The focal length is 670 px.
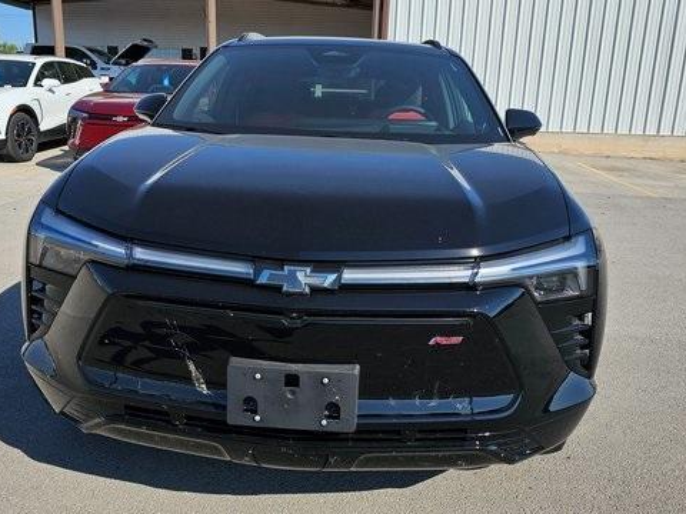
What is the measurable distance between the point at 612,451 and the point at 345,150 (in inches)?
63.2

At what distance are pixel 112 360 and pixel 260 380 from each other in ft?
1.48

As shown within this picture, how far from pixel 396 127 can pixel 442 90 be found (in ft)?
1.41

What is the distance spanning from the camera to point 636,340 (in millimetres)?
3921

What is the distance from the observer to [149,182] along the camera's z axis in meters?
2.03

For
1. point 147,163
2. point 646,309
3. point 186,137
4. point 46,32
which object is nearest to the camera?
point 147,163

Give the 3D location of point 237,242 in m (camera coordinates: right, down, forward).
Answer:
(-0.28, -0.04, 1.81)

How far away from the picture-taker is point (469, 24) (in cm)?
1348

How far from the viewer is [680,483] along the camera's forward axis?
255 cm

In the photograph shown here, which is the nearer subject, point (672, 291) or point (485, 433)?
point (485, 433)

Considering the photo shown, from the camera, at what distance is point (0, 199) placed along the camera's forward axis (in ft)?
22.8

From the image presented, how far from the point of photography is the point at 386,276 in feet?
5.85

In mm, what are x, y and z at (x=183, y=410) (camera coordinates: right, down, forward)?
(-443, 426, 1847)

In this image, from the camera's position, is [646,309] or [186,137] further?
[646,309]

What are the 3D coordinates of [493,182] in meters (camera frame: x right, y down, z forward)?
(0.48, -0.24, 2.17)

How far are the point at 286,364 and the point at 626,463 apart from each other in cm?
161

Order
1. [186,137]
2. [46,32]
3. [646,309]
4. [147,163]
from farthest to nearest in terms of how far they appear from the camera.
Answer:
[46,32]
[646,309]
[186,137]
[147,163]

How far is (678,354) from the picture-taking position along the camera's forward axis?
12.3 ft

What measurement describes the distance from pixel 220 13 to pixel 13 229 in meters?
25.6

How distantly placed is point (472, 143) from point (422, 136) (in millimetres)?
227

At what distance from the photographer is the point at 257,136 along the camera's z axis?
2.70m

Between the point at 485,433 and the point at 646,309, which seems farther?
the point at 646,309

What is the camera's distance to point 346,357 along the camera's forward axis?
1.81 meters
